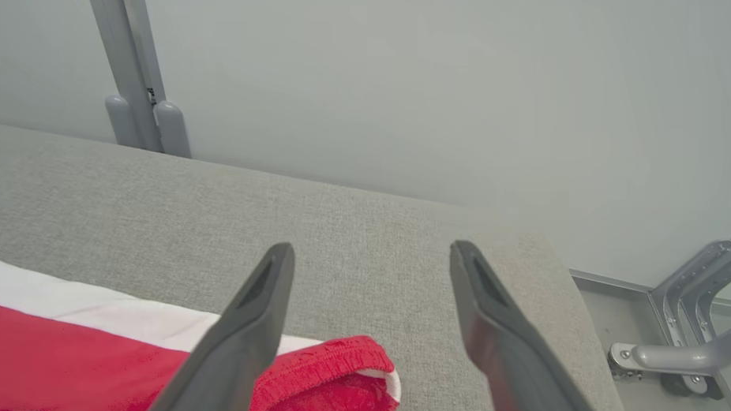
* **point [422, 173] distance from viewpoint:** 68.4 centimeters
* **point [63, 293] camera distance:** 20.6 centimeters
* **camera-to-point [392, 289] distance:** 29.4 centimeters
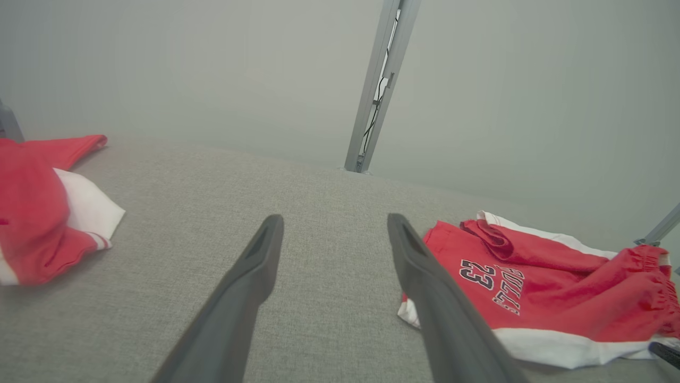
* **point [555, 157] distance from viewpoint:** 71.4 centimeters
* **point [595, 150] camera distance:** 69.7 centimeters
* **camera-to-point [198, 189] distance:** 30.4 centimeters
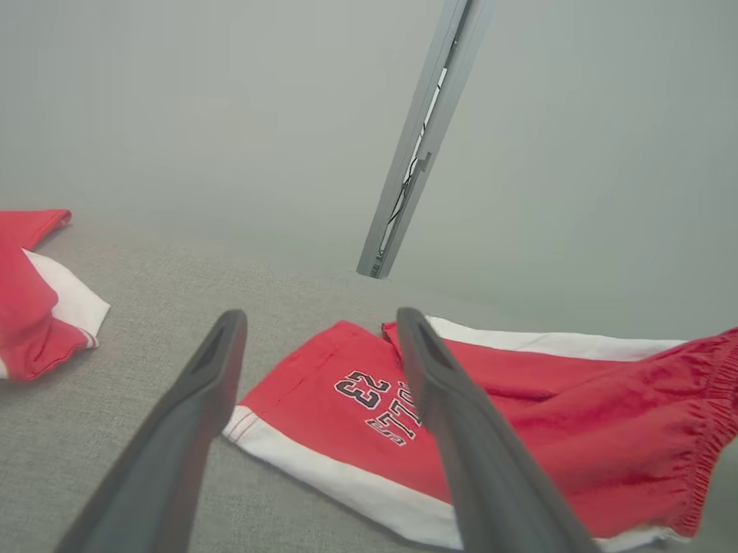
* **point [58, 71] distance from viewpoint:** 59.7 centimeters
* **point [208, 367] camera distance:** 8.0 centimeters
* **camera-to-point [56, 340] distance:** 21.3 centimeters
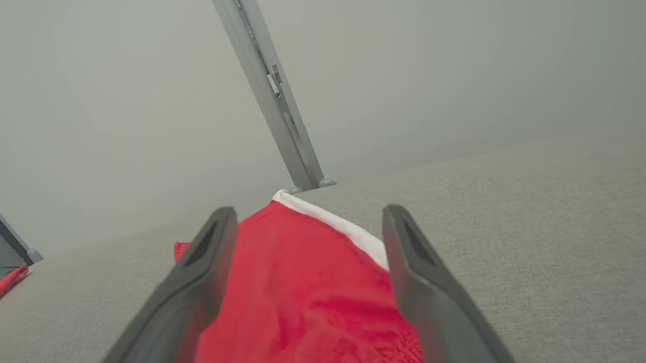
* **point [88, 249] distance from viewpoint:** 58.7 centimeters
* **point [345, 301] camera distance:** 23.6 centimeters
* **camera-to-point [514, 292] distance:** 24.4 centimeters
